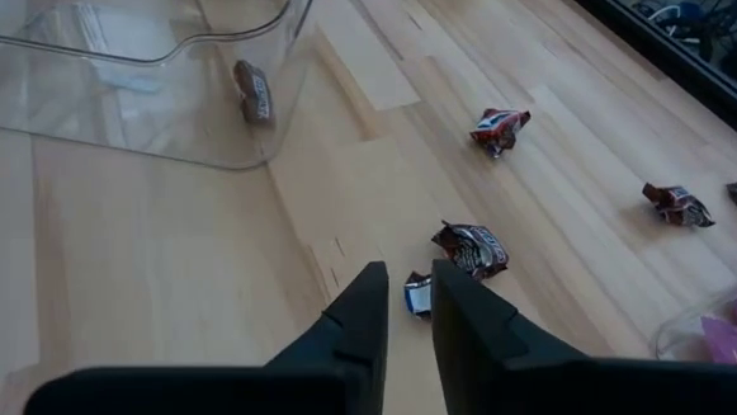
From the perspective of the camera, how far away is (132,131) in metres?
0.278

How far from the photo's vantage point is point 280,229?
0.250 meters

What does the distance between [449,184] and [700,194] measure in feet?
0.642

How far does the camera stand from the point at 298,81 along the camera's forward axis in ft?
1.072

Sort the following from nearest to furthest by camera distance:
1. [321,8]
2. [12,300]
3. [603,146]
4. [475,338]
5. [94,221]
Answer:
[475,338] → [12,300] → [94,221] → [603,146] → [321,8]

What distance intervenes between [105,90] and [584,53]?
419 mm

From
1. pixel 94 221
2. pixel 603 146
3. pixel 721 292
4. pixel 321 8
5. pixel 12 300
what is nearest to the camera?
pixel 12 300

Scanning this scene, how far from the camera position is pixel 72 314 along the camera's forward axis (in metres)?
0.206

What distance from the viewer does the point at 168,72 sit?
0.315 meters

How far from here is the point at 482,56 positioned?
37.8 cm

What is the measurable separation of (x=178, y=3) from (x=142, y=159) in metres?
0.187

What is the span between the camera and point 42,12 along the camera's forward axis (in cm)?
33.8

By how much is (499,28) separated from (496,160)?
0.178 meters

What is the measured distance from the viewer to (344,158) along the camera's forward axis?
28.8 centimetres

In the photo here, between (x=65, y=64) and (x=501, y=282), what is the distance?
0.353 meters

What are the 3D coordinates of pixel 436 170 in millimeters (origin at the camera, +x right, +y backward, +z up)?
(48, -292, 26)

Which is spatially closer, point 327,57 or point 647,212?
point 647,212

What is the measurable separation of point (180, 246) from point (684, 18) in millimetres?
2585

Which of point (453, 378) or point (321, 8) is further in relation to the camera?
point (321, 8)

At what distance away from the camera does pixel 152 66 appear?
316 mm

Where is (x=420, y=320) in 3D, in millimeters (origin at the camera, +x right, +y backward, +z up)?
(28, -227, -62)

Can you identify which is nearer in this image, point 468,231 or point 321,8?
point 468,231

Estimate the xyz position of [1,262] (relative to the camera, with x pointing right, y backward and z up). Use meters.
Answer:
(-0.198, -0.216, -0.029)
